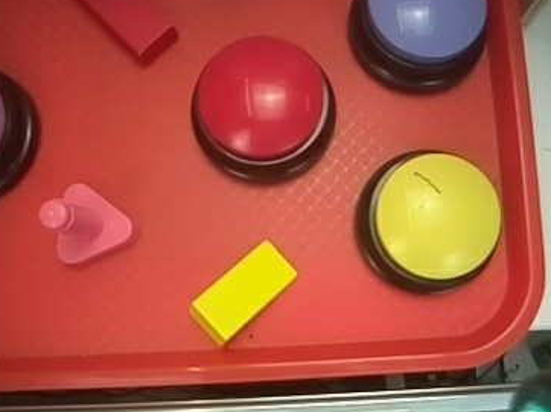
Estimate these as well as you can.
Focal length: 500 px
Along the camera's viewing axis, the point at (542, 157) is 31 cm out.
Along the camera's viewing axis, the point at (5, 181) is 32 cm out.
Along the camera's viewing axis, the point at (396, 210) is 27 cm out.
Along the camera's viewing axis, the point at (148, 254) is 31 cm out.
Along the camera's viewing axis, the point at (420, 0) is 29 cm out.
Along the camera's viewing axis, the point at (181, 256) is 31 cm out.
